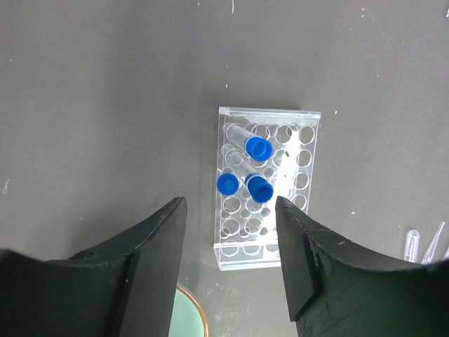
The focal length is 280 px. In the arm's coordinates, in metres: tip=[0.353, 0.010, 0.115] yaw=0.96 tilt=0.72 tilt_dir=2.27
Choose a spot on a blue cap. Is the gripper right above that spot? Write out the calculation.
Blue cap: at (259, 149)
Where the gripper would land: (225, 197)
Offset right in the picture ≈ 0.020 m
Offset up in the picture ≈ 0.029 m
Picture right, in the arm's axes = (cos(yaw), sin(yaw)) = (cos(0.96), sin(0.96)) = (0.574, 0.819)
Picture up, in the arm's axes = (-sin(yaw), cos(yaw)) = (-0.819, 0.574)
Move = offset right × picture right + offset up × picture up = 0.020 × (0.574, 0.819) + 0.029 × (-0.819, 0.574) = (-0.012, 0.033) m
New position = tip + move = (0.353, 0.010) + (-0.012, 0.033) = (0.341, 0.043) m
Distance to move = √((-0.012)² + 0.033²) = 0.035 m
Lined up (within 0.02 m)? 0.035 ≥ 0.02, so no
